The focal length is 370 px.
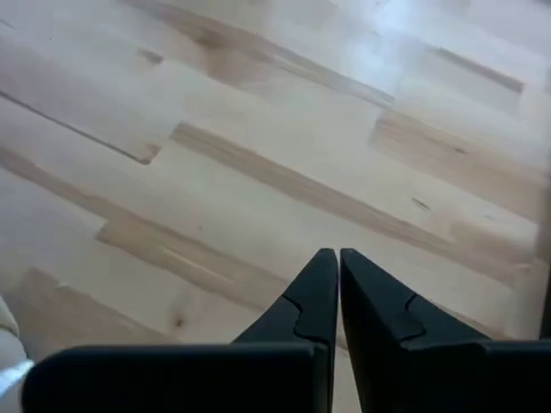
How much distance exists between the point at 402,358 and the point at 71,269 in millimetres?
224

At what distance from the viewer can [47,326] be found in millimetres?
219

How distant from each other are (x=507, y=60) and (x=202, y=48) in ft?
0.884

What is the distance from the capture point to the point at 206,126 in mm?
276

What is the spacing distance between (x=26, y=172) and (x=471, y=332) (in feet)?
0.916

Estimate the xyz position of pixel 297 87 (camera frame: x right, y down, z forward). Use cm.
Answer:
(1.8, -9.4, 29.4)

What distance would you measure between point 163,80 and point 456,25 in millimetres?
267

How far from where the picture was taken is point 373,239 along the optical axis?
0.246m

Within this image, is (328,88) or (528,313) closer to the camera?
(528,313)

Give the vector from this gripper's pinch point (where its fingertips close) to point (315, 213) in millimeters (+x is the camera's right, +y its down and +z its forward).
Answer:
(7, -12, 144)

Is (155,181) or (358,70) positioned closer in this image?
(155,181)

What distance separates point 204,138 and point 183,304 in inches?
4.58

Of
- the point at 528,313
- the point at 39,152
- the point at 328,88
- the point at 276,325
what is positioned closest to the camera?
the point at 276,325

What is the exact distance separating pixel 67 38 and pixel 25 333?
0.220 metres

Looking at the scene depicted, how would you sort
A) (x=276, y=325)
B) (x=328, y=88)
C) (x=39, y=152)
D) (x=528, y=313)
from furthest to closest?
(x=328, y=88)
(x=39, y=152)
(x=528, y=313)
(x=276, y=325)

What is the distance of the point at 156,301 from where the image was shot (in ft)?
0.742

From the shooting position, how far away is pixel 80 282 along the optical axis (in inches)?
9.03

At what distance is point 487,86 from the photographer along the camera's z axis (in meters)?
0.303

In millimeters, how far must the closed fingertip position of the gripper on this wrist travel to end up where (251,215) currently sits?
147

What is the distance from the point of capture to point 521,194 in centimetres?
26.3

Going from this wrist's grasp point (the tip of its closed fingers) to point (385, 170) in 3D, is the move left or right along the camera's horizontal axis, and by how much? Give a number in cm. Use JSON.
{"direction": "right", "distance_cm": 6.0}

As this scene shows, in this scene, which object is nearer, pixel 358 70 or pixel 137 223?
pixel 137 223

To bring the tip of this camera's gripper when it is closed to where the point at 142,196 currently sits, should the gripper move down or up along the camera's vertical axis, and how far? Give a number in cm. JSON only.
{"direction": "up", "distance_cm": 2.4}

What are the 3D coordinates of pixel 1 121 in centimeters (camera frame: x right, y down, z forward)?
(-18.7, -5.9, 27.2)

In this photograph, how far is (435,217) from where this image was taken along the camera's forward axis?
9.97 inches

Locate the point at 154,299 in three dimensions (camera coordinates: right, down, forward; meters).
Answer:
(-0.070, 0.055, 0.227)

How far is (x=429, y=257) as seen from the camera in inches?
9.51
